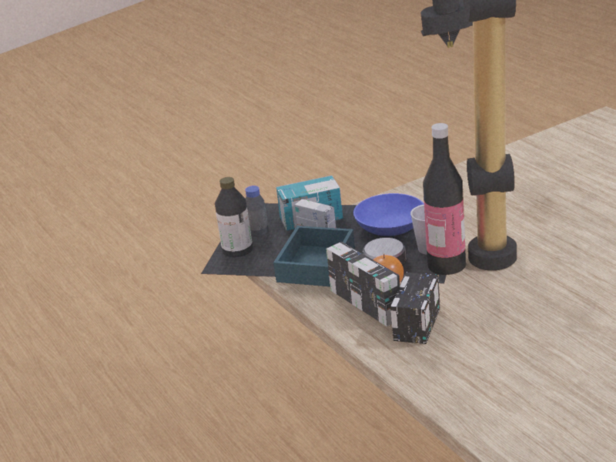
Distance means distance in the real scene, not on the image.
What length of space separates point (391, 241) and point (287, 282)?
0.23 metres

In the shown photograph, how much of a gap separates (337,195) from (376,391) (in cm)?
68.6

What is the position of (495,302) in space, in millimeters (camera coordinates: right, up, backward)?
(350, -134, -2080)

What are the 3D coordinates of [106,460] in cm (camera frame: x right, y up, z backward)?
(-49.5, -56.3, -273.7)

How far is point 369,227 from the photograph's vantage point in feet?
7.55

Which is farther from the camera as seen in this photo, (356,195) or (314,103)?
(314,103)

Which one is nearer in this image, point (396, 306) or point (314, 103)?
point (396, 306)

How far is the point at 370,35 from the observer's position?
5204mm

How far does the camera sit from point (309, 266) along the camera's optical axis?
2.18 metres

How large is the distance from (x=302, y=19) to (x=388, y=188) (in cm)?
192.3

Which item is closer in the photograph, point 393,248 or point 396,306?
point 396,306

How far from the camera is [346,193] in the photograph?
151.13 inches

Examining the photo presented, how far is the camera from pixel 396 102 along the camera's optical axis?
4.49 meters

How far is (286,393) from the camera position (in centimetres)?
289.3

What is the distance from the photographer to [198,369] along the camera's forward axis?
3.03 meters

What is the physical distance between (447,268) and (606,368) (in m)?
0.41

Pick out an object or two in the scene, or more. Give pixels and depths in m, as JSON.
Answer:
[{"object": "box", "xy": [314, 214], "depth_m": 2.329}]

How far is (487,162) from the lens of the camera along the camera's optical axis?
6.820ft
